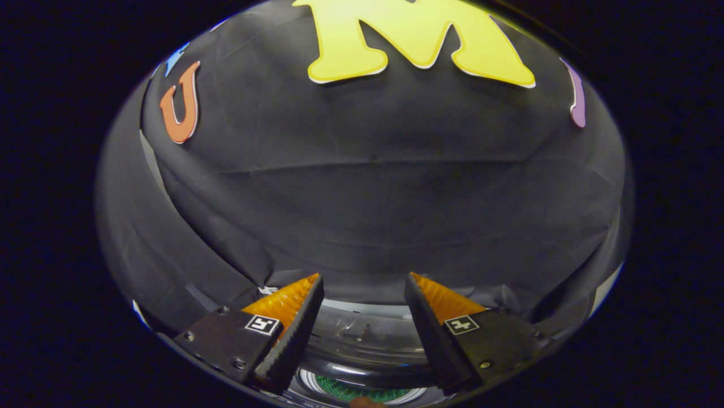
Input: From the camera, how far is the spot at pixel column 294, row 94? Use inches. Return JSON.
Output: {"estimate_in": 9.8}
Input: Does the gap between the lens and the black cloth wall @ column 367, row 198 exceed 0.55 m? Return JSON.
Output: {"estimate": false}
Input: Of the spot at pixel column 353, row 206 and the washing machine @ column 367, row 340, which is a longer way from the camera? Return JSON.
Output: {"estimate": "spot at pixel column 353, row 206"}
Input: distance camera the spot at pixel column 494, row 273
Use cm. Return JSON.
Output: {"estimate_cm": 56.3}
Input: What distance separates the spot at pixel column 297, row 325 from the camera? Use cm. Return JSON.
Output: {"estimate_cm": 7.2}
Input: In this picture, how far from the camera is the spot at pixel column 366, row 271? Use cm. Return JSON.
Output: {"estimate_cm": 65.7}
